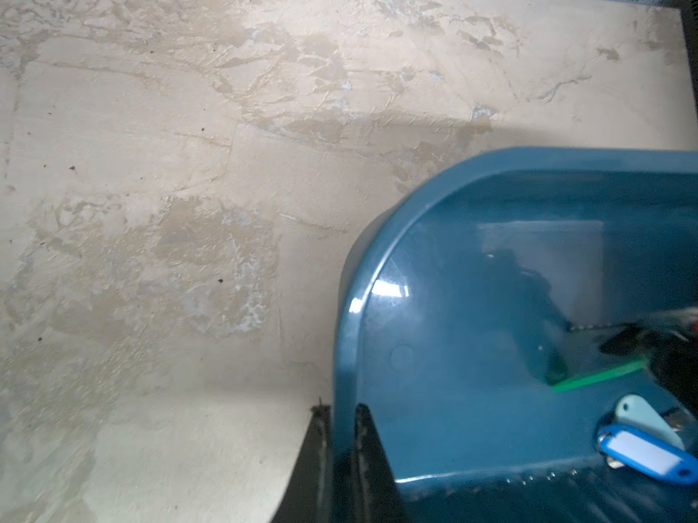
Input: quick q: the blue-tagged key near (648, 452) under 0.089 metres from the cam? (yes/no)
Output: No
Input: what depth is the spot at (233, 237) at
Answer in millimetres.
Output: 179 millimetres
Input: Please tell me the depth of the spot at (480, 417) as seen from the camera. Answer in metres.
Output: 0.154 metres
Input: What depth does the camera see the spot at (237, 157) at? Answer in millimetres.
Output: 193 millimetres
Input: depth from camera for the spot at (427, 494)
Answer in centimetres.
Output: 14.8 centimetres
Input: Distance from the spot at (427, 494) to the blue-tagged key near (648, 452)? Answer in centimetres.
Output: 12.0 centimetres
